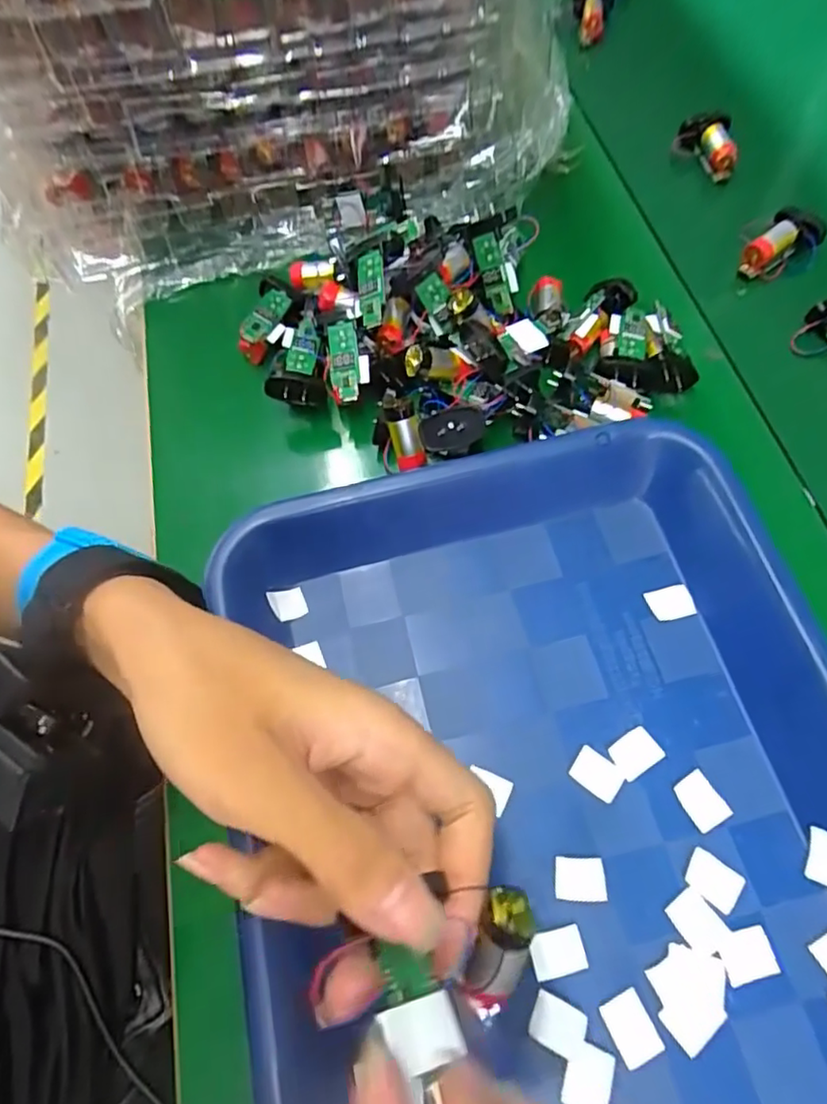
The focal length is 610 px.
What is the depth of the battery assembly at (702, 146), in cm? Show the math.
Opposite edges: (715, 112), (715, 184)
Actual span ≈ 5.0 cm
Span in pixels = 184 − 112 = 72 px
Distance = focal length × actual span ÷ span in pixels = 610 × 5.0 ÷ 72 = 42.4 cm
